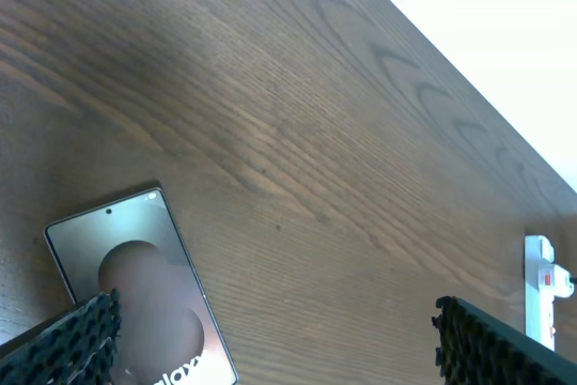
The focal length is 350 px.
Q: How far is the phone laterally from where the fingertips are?
A: 11 centimetres to the left
Q: Determine the axial distance between the fingertips and the phone.
A: roughly 12 centimetres
